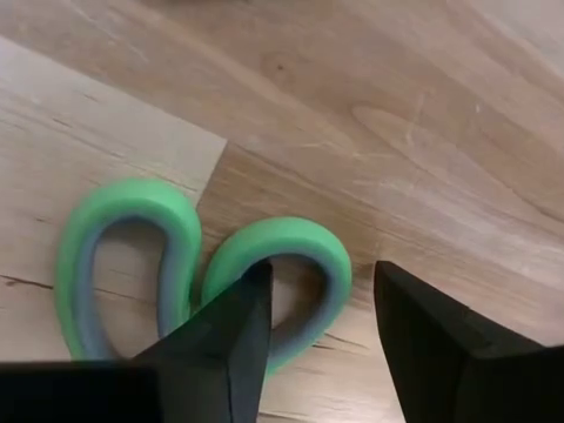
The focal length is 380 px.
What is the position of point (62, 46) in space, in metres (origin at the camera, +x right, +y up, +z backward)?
(-0.043, 0.033, -0.075)

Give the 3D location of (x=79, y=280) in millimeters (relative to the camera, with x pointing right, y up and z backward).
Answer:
(-51, -17, -96)

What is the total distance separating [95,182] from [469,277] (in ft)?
0.365

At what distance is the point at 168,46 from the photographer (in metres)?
0.078

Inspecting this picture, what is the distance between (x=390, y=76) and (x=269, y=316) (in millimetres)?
63

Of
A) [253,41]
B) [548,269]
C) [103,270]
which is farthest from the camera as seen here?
[548,269]

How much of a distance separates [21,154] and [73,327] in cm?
4.7

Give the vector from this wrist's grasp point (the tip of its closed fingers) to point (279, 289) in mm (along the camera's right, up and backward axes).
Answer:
(-12, -4, -2)

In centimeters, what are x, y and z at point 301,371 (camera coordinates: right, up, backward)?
(0.7, -5.5, -13.0)

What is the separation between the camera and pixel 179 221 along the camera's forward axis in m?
0.092

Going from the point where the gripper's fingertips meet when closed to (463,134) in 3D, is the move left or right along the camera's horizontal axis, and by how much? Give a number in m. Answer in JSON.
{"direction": "right", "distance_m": 0.035}

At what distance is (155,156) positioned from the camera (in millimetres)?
88

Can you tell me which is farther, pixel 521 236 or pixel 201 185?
pixel 521 236

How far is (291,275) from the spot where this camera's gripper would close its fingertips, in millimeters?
8

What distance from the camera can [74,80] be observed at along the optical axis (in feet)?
0.256

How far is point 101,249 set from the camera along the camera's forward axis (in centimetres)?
9.7

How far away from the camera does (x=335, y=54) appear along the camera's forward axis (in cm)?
8.3

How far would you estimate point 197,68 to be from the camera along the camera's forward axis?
80 millimetres

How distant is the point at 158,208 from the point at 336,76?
2.01 inches

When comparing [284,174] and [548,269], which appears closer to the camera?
[284,174]

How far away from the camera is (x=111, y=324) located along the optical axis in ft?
0.358

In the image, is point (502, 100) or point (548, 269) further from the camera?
point (548, 269)

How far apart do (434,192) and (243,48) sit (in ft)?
0.203

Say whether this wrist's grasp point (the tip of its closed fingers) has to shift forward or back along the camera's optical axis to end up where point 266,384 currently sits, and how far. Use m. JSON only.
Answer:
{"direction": "forward", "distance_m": 0.021}

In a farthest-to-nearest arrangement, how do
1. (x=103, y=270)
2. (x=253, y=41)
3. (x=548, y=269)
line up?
1. (x=548, y=269)
2. (x=103, y=270)
3. (x=253, y=41)

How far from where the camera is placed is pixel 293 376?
0.428 ft
